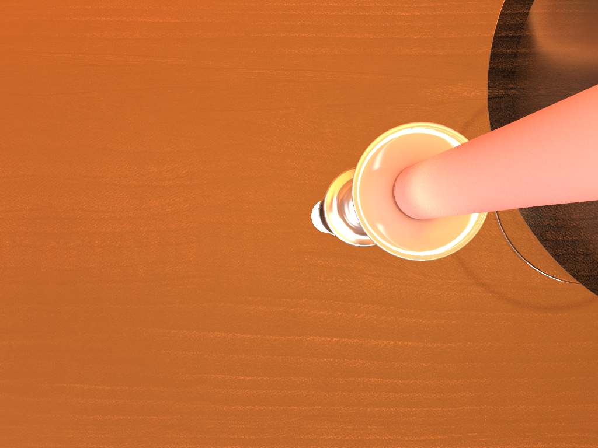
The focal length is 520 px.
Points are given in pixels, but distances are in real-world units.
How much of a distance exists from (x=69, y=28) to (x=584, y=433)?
0.36 meters

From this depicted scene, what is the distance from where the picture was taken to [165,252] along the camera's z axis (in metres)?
0.28

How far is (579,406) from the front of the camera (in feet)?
0.92

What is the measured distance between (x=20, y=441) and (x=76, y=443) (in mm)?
30

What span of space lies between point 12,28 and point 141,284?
0.51 feet

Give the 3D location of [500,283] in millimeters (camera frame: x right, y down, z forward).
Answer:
(110, 33, 282)

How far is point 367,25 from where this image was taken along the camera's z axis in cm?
28

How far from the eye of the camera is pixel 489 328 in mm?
282

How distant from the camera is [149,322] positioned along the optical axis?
11.1 inches

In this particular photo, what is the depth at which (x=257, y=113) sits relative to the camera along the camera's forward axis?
282mm

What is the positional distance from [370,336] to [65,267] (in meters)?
0.17

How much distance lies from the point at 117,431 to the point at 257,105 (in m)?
0.19

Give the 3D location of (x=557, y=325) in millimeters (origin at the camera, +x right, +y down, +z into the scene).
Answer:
(141, 55, 282)

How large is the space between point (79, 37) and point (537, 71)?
0.82 feet

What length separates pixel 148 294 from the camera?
28cm

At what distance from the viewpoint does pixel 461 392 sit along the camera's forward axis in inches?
11.1

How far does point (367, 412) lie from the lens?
0.92 ft

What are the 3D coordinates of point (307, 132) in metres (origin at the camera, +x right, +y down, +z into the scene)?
(0.00, -0.05, 0.28)
